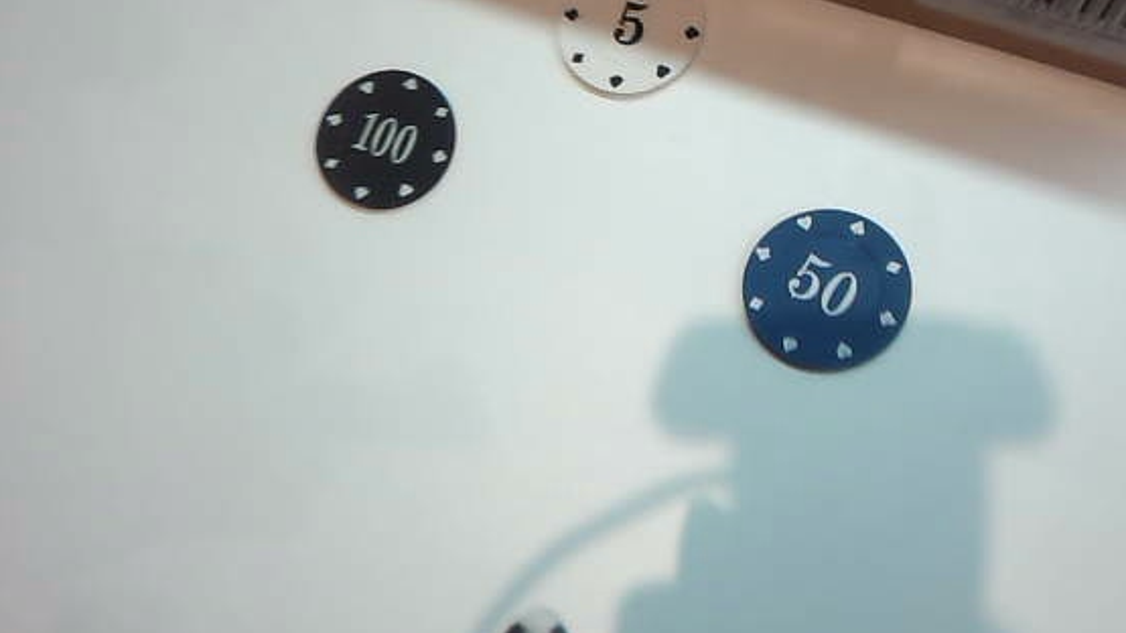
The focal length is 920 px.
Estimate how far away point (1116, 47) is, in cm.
19.9
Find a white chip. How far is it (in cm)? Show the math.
Pixel: (631, 17)
Edges: (562, 48), (700, 5)
Apparent span = sqrt((700 - 562)**2 + (48 - 5)**2) = 145 px
Physical span ~ 3.7 cm
Distance = focal length * physical span / apparent span = 920 * 3.7 / 145 = 23.5 cm
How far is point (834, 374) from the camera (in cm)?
21.1
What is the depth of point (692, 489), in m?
0.211
